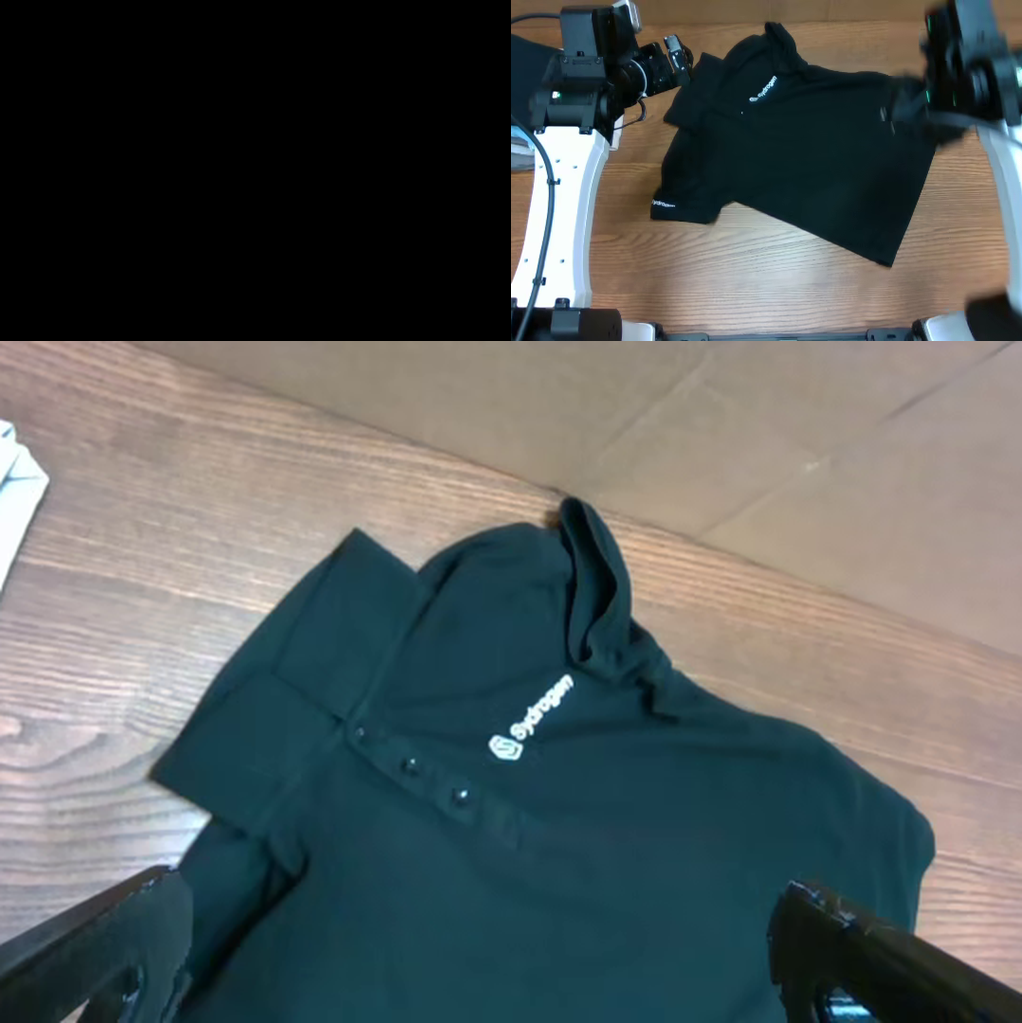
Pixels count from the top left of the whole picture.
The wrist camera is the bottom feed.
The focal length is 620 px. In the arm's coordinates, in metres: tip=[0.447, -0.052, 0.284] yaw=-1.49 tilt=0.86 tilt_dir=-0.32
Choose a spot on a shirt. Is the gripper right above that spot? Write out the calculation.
Shirt: pixel (635, 836)
Spot straight below the gripper: (265, 885)
Offset right in the picture ≈ 0.256 m
Offset up in the picture ≈ 0.037 m
Picture right, in the arm's axes = (cos(yaw), sin(yaw)) = (cos(-1.49), sin(-1.49)) = (0.081, -0.997)
Picture up, in the arm's axes = (-sin(yaw), cos(yaw)) = (0.997, 0.081)
Move = offset right × picture right + offset up × picture up = 0.256 × (0.081, -0.997) + 0.037 × (0.997, 0.081) = (0.058, -0.252) m
Target = tip + move = (0.447, -0.052) + (0.058, -0.252) = (0.505, -0.304) m
Length of the move = √(0.058² + (-0.252)²) = 0.259 m
Lined up (within 0.02 m)? 0.259 ≥ 0.02, so no
